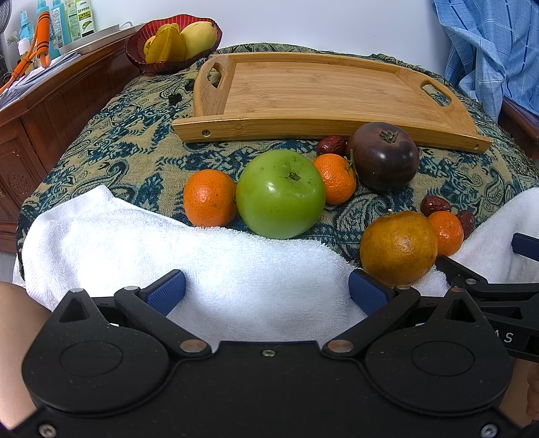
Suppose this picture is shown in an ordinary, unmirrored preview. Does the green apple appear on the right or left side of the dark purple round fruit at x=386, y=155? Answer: left
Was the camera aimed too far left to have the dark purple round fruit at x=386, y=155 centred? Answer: yes
